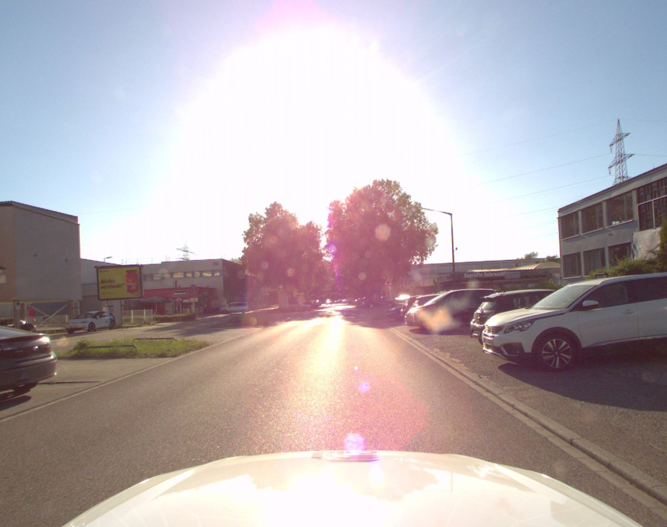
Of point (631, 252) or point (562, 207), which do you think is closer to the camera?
point (631, 252)

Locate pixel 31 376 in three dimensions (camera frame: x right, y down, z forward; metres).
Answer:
(-5.53, 2.06, 7.28)

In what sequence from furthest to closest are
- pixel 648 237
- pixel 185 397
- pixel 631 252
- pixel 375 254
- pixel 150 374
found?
pixel 375 254 → pixel 631 252 → pixel 648 237 → pixel 150 374 → pixel 185 397

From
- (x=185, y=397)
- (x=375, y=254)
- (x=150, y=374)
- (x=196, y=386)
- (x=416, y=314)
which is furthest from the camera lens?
(x=375, y=254)

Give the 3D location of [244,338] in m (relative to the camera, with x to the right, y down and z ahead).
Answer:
(-4.30, 3.56, 19.16)

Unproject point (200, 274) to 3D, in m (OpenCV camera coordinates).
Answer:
(-21.43, 1.82, 65.00)

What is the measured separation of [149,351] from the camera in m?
13.6

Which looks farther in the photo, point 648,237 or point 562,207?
point 562,207

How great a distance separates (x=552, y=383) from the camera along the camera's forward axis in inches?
250

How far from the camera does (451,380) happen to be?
24.2ft

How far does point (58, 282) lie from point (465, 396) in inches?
1460

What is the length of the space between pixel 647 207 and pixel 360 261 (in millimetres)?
40064

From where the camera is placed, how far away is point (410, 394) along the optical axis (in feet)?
20.6

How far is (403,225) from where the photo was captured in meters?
68.3

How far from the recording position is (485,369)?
790 centimetres

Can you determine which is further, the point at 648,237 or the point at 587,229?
the point at 587,229

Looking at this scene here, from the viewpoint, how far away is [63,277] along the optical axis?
34216mm

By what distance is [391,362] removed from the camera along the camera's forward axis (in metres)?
9.77

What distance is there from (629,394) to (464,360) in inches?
157

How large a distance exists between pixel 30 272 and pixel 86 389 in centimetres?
2892

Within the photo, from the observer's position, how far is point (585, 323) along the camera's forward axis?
23.8 feet

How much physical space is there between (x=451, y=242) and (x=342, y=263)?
44.3 meters

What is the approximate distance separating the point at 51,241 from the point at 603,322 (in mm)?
38283
